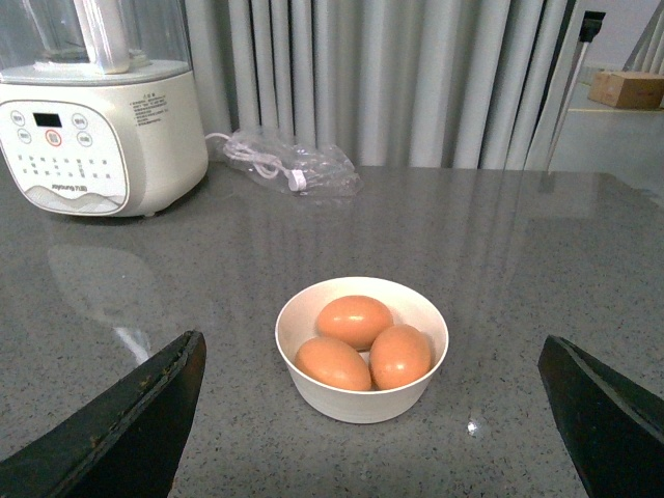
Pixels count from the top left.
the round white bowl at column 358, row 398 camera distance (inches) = 9.8
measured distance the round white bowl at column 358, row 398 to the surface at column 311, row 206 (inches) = 14.5
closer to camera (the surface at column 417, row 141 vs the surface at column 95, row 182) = surface at column 95, row 182
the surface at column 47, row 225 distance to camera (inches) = 20.5
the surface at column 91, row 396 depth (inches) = 11.5
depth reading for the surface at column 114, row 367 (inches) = 12.4
